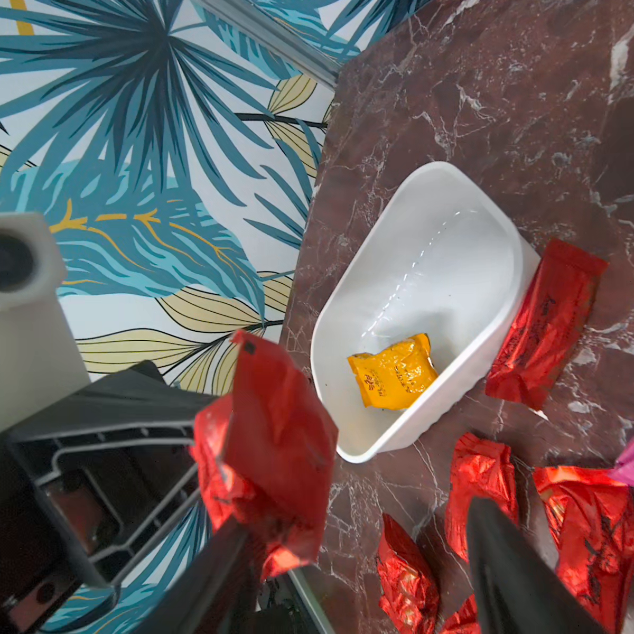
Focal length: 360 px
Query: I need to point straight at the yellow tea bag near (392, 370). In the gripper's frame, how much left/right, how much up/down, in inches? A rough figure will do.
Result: Move 1 in right and 4 in down.
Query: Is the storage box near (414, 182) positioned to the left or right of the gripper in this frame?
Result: right
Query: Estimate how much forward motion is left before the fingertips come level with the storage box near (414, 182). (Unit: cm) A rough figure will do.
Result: Approximately 27 cm.
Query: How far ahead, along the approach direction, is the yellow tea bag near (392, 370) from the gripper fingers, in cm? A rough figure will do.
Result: 21 cm along the approach axis.
